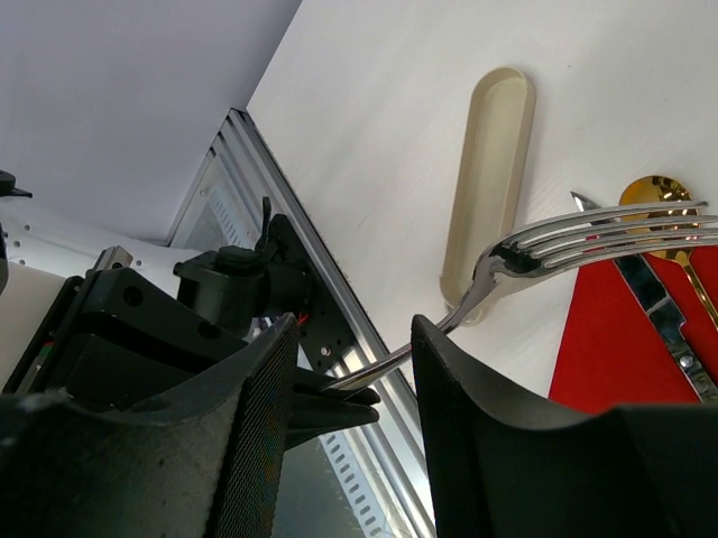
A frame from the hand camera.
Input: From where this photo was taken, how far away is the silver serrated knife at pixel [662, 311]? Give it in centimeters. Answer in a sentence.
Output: The silver serrated knife at pixel [662, 311] is at a depth of 27.3 centimeters.
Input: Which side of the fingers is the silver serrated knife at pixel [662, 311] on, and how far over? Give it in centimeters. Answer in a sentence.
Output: Measured sideways from the fingers, the position of the silver serrated knife at pixel [662, 311] is 19.2 centimeters to the right.
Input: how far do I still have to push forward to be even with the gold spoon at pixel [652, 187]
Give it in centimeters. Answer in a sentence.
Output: Measured along the approach axis, the fingertips are short of the gold spoon at pixel [652, 187] by 12.5 centimeters.
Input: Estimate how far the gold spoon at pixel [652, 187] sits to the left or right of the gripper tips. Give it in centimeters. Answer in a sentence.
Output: Laterally, the gold spoon at pixel [652, 187] lies away from the gripper tips by 17.9 centimeters to the right.
